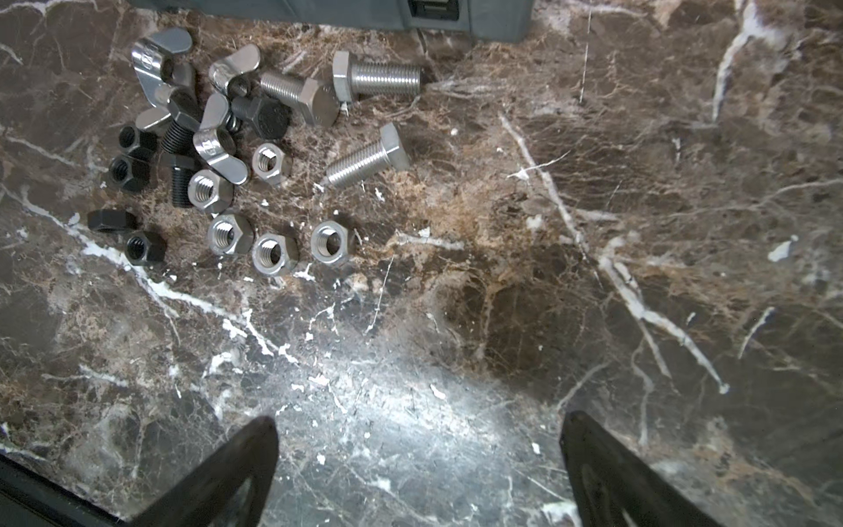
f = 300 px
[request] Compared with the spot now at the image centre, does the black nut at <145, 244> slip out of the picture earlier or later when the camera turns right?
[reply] earlier
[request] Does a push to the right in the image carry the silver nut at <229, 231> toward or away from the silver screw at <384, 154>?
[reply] toward
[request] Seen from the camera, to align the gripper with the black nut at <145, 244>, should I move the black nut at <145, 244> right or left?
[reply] right
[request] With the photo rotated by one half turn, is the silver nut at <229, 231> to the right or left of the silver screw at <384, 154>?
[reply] right
